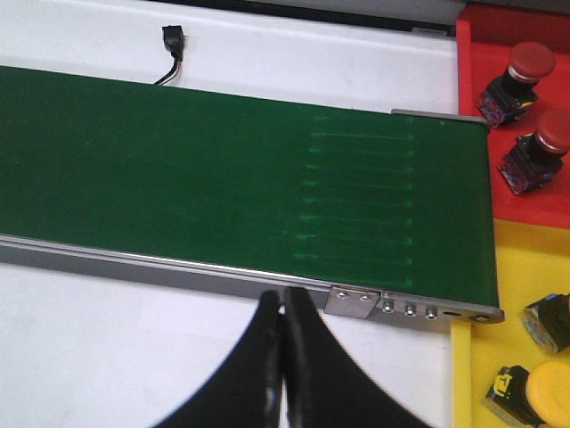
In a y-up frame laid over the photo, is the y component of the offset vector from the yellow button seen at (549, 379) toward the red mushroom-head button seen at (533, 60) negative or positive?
positive

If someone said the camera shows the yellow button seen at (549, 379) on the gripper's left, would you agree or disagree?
disagree

